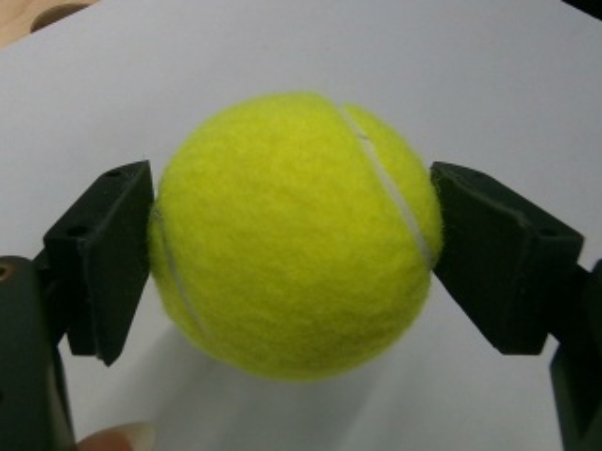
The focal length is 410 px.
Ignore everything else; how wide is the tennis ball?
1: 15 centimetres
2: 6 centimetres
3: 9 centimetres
2
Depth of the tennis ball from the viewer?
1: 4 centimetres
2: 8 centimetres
2
